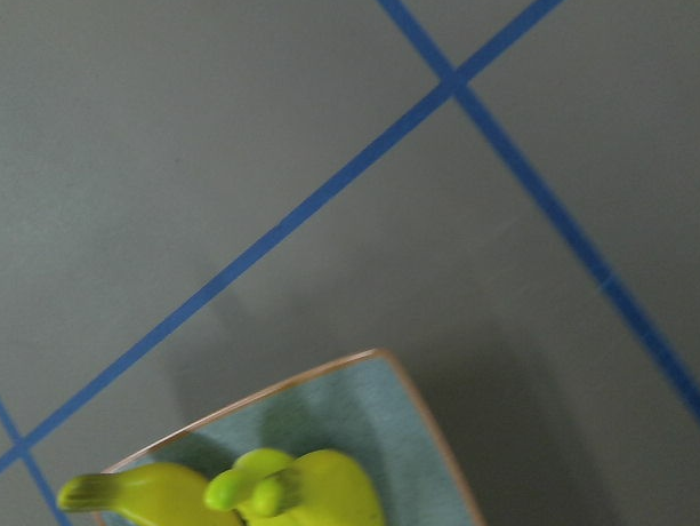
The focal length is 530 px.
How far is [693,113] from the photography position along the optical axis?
0.27 metres

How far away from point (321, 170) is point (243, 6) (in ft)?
0.39

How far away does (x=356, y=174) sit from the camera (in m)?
0.32

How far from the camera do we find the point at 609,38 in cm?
28.1

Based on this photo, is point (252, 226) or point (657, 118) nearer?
point (657, 118)

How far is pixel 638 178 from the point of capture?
0.923 feet

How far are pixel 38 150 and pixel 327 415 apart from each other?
0.29 meters

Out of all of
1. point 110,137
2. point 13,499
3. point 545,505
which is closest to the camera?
point 545,505

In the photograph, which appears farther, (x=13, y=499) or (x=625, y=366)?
(x=13, y=499)

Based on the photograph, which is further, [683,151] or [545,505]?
[545,505]

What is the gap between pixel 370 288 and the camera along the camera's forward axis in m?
0.33

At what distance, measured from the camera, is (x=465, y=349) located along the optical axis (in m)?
0.31

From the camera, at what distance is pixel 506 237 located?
0.30 meters

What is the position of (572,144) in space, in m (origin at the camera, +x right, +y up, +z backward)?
(0.121, 0.064, -0.289)

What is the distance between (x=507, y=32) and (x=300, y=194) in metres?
0.15

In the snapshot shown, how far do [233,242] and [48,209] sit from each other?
0.15 m

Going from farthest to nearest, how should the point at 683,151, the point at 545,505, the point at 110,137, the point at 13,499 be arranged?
1. the point at 13,499
2. the point at 110,137
3. the point at 545,505
4. the point at 683,151

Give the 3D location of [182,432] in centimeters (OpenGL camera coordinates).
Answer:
(-9.4, -9.5, -29.7)

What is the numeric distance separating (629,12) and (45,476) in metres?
0.50

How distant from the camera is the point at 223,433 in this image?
296 mm

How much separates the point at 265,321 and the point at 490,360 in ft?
0.47

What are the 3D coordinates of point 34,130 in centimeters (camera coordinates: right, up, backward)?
(-23.2, 9.7, -38.8)

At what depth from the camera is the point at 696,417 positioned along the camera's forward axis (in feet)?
0.92
